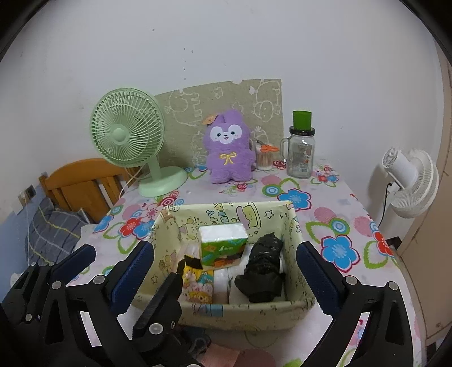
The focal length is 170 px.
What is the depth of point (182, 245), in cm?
28.6
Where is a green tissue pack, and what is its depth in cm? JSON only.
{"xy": [223, 242], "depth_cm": 18.3}
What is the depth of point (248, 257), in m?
0.245
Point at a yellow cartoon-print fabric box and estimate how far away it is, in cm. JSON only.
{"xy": [176, 226], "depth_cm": 27.5}
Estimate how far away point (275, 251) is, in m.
0.219
